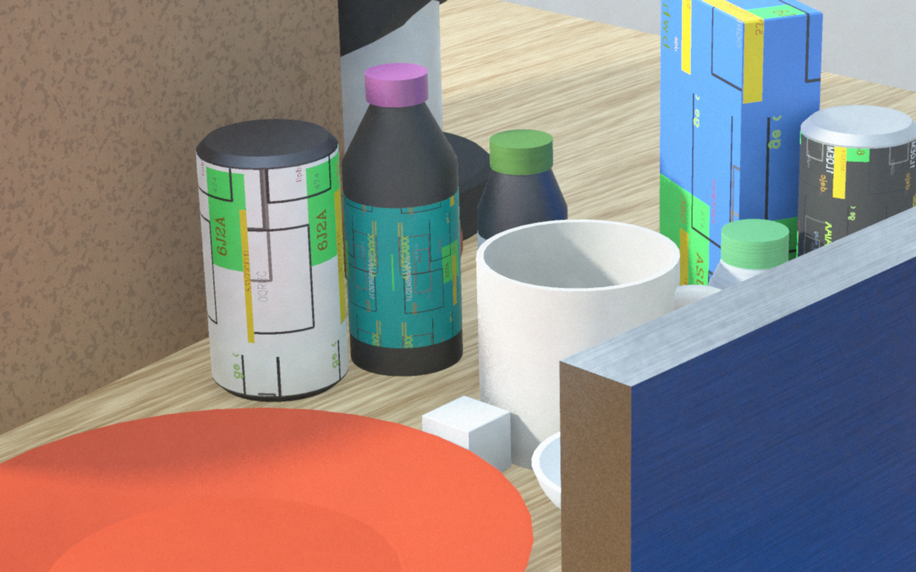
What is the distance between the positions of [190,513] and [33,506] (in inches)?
2.56

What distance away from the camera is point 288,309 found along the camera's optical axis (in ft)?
3.423

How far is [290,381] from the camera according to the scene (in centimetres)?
105.6

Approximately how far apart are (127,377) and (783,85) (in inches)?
13.60

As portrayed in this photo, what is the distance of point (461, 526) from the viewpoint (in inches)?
35.91

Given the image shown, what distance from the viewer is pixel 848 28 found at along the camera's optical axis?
3507mm

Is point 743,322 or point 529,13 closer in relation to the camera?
point 743,322

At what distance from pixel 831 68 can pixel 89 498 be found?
2727 millimetres

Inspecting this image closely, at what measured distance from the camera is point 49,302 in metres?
1.045

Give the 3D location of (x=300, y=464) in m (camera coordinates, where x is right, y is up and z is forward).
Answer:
(-0.068, -0.077, 0.975)

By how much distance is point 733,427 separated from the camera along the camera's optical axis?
0.488 meters

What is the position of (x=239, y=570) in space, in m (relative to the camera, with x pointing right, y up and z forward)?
(-0.088, -0.114, 0.902)

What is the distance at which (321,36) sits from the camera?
1165 mm

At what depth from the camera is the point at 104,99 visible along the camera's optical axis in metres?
1.048

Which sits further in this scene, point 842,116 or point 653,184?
point 653,184

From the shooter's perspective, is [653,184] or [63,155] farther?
[653,184]

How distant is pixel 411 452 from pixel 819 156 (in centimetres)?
22.3
